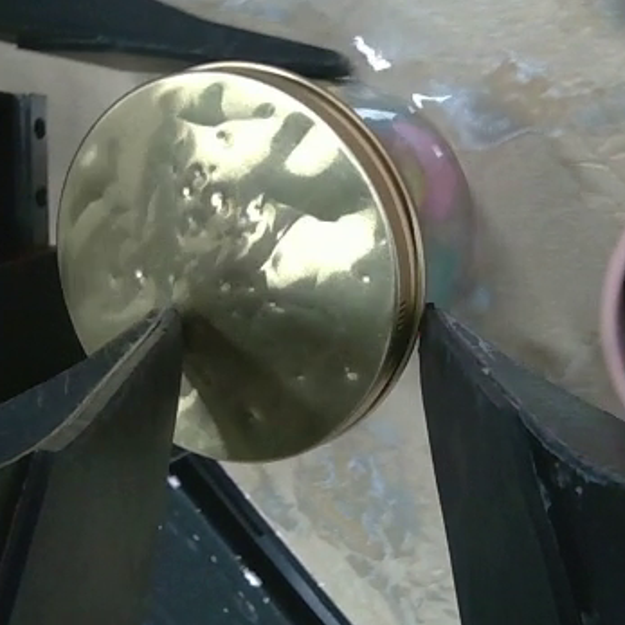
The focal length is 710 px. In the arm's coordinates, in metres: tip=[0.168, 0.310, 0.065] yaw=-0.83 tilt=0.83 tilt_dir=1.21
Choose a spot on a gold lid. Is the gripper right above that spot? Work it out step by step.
Gold lid: pixel (233, 197)
Spot straight below the gripper: (299, 319)
Offset right in the image ≈ -0.007 m
Offset up in the image ≈ 0.027 m
Image right, in the arm's axes = (cos(yaw), sin(yaw)) = (cos(-0.83), sin(-0.83)) = (0.675, -0.738)
Image up, in the arm's axes = (-sin(yaw), cos(yaw)) = (0.738, 0.675)
Move = offset right × image right + offset up × image up = -0.007 × (0.675, -0.738) + 0.027 × (0.738, 0.675) = (0.015, 0.023) m
New position = tip + move = (0.168, 0.310) + (0.015, 0.023) = (0.183, 0.333) m
Length of the move = √(0.015² + 0.023²) = 0.027 m
Lined up (within 0.02 m)? 0.027 ≥ 0.02, so no
